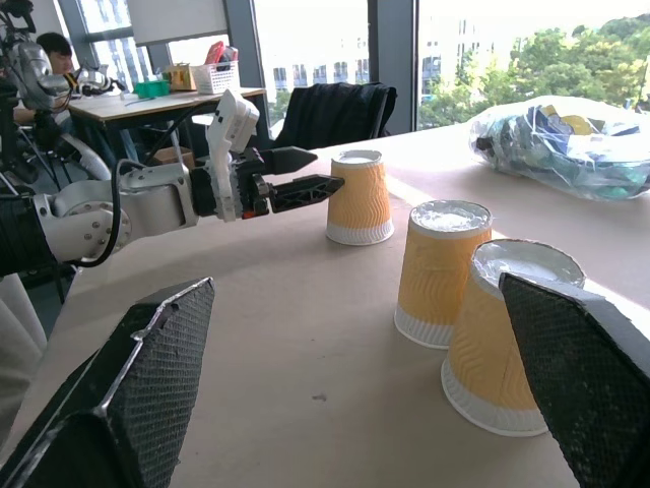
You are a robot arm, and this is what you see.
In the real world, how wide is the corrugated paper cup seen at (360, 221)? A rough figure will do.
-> 2 inches
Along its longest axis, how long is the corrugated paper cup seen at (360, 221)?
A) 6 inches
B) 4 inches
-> B
